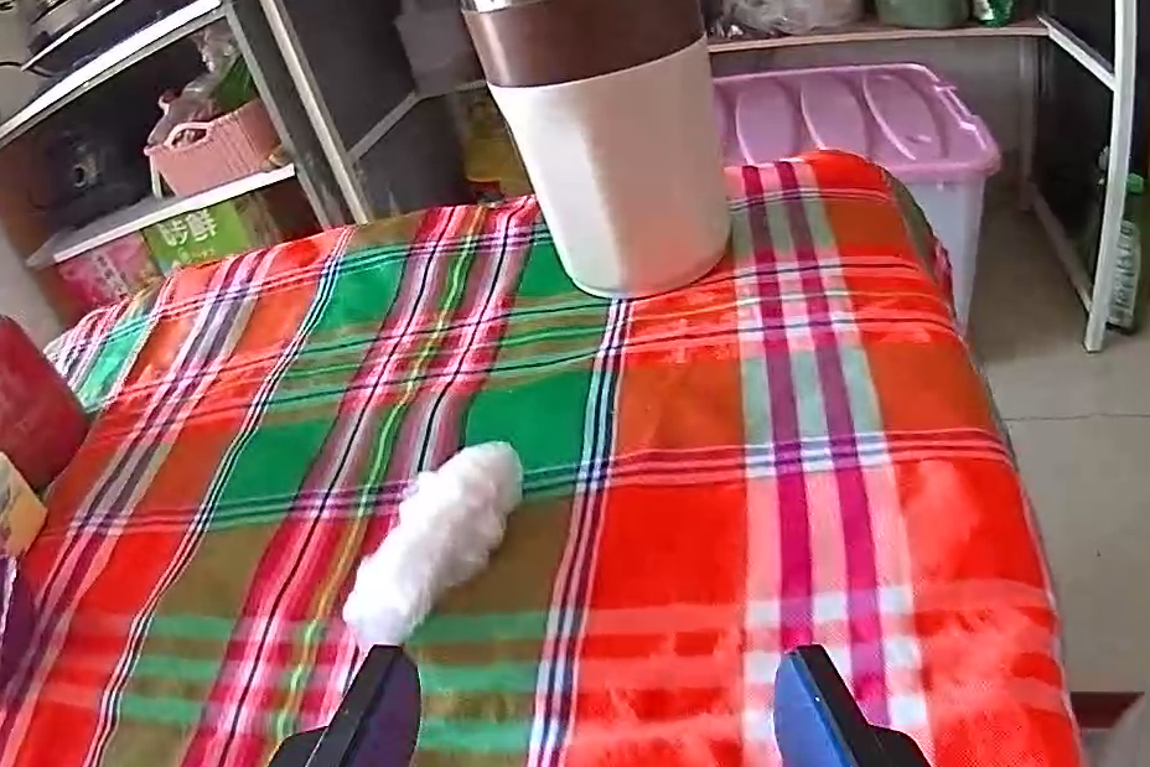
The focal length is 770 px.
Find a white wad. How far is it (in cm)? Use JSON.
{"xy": [439, 540], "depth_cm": 20.1}
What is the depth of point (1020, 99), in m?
0.997
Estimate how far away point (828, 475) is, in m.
0.212
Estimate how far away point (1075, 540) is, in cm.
72.0
